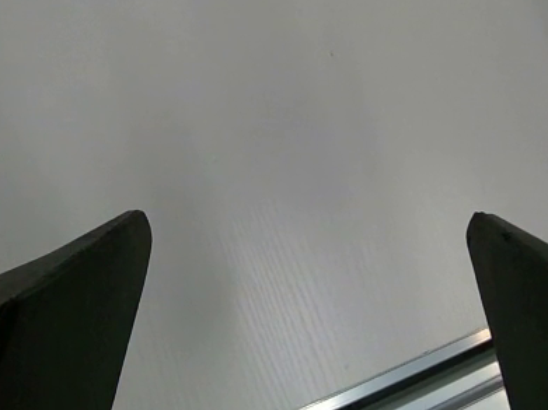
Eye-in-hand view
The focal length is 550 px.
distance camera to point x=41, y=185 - 33.3 centimeters
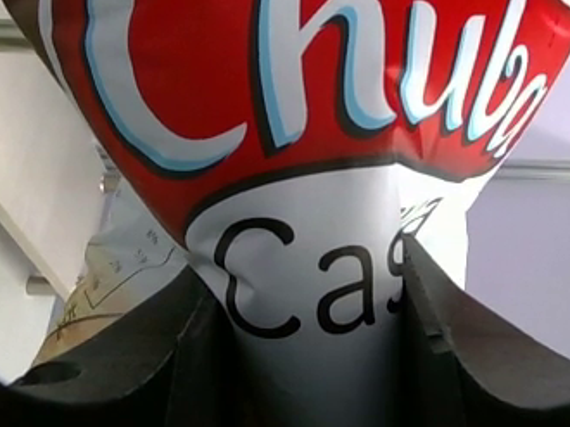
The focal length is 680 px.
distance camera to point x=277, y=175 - 10.1 centimeters
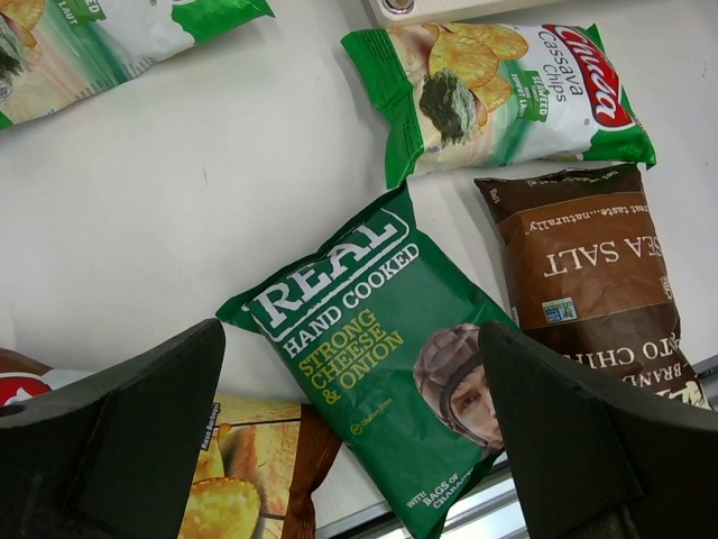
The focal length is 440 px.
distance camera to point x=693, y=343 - 42.8 centimeters
